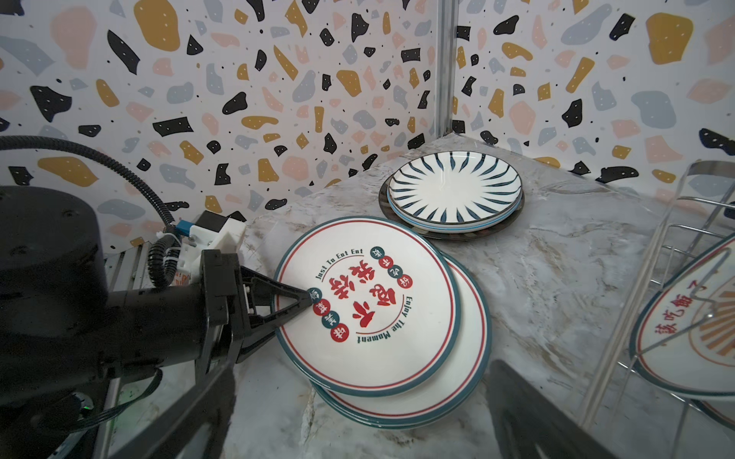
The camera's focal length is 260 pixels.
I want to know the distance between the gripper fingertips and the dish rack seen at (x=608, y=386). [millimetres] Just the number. 261
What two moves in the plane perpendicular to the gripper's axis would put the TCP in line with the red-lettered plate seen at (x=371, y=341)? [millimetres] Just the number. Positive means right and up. [12, -123]
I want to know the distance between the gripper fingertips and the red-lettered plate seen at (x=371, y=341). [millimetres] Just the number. 172
